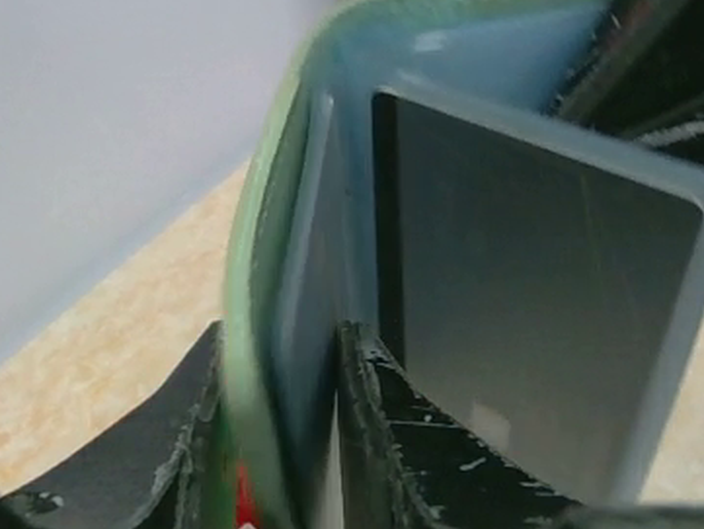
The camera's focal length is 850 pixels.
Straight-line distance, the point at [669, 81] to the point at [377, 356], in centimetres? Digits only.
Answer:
7
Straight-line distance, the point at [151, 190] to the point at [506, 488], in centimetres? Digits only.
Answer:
89
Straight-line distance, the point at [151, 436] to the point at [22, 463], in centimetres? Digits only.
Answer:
69
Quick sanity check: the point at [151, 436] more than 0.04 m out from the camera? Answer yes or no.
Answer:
Yes.
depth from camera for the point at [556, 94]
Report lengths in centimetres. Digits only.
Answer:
15
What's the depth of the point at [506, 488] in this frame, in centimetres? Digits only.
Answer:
8
